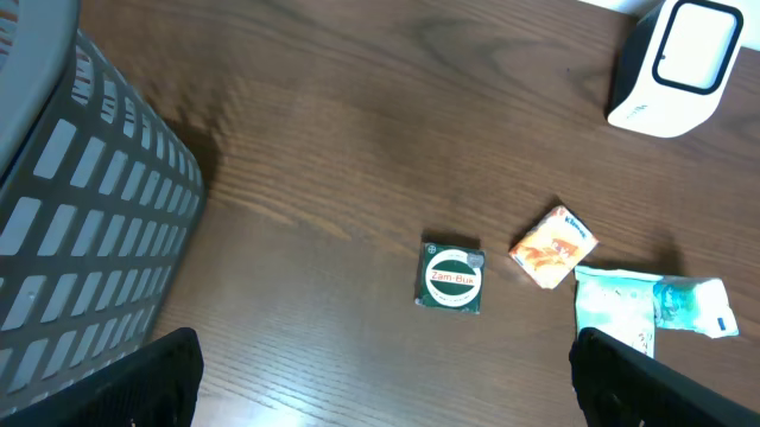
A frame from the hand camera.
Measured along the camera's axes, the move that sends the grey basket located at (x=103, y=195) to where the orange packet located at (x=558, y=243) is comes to 336 mm to the right, 41 mm down and 173 mm forward.
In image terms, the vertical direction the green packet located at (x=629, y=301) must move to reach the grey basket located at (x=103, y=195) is up.
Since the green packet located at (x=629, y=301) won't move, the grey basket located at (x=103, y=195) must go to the right in the image to meet it.
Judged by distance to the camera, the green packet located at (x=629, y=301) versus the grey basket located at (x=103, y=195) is farther.
